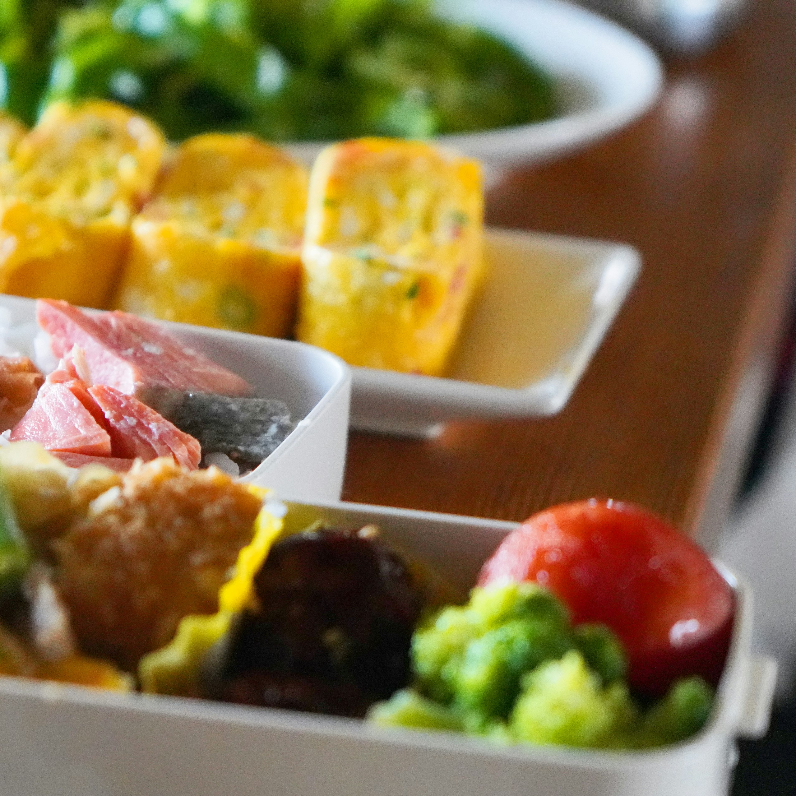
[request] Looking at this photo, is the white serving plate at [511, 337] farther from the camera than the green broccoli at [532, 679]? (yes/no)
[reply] yes
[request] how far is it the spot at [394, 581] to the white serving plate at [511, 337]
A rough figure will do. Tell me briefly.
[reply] Straight line: 0.19 m.
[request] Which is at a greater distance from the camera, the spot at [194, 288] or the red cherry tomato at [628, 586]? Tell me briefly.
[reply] The spot at [194, 288] sits farther back.
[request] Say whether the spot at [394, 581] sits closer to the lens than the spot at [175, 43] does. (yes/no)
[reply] yes
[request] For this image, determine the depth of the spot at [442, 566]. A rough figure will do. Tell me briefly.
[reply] It's 0.29 m away.
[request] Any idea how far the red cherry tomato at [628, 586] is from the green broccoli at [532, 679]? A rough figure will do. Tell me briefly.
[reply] Around 0.03 m, point to point.
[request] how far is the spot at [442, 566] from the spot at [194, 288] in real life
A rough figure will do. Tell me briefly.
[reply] It's about 0.16 m.
